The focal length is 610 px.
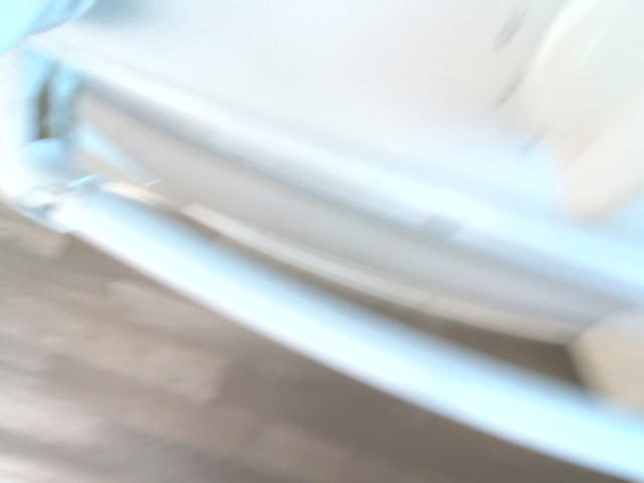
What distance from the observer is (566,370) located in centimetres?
101.8

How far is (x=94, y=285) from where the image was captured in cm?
98.6

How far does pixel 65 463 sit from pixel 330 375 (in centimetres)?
43.7

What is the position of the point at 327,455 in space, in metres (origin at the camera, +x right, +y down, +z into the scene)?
(0.010, 0.344, 0.991)

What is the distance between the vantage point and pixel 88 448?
97.0cm

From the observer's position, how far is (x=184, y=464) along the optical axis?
0.977 metres

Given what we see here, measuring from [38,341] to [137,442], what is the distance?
224 millimetres

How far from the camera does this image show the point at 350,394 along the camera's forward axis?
3.274 feet

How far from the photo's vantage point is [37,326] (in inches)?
38.53

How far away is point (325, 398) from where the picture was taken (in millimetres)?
995

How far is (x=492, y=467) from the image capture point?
39.55 inches

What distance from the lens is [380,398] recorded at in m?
1.000

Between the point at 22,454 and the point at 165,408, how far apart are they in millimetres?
230

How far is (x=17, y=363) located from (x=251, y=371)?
1.204 feet

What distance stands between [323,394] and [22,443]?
0.478 meters

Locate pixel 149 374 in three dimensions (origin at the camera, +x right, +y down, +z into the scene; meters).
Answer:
(-0.276, 0.212, 0.983)

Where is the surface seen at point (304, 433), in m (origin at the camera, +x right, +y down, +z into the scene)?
(-0.028, 0.308, 0.991)

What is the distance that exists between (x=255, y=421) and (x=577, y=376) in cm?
53.5
